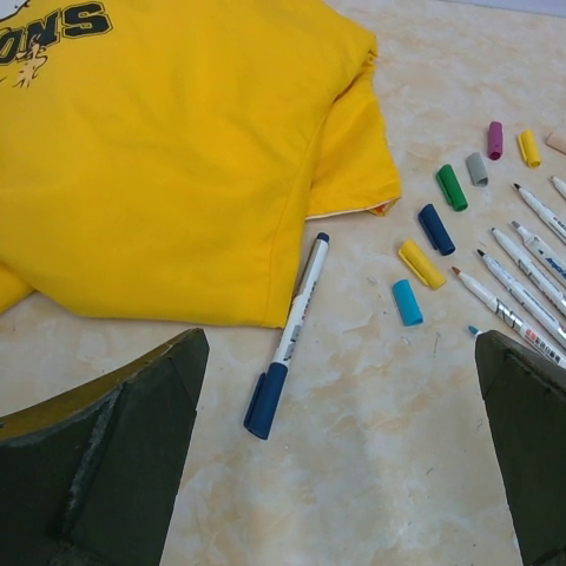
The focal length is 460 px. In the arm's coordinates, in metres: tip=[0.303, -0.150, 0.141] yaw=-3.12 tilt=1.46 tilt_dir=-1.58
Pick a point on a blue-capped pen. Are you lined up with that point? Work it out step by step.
Blue-capped pen: pixel (289, 336)
Spot straight below the gripper: (285, 442)
Error right in the picture ≈ -0.004 m
Error up in the picture ≈ 0.058 m
Picture right, in the arm's axes = (cos(yaw), sin(yaw)) = (cos(-3.12), sin(-3.12)) = (-1.000, -0.022)
Picture up, in the arm's axes = (-sin(yaw), cos(yaw)) = (0.022, -1.000)
Move = error right × picture right + error up × picture up = -0.004 × (-1.000, -0.022) + 0.058 × (0.022, -1.000) = (0.005, -0.058) m
New position = tip + move = (0.303, -0.150) + (0.005, -0.058) = (0.308, -0.208) m
Distance to move = √(0.005² + (-0.058)²) = 0.058 m
Lined up (within 0.02 m)? 0.058 ≥ 0.02, so no
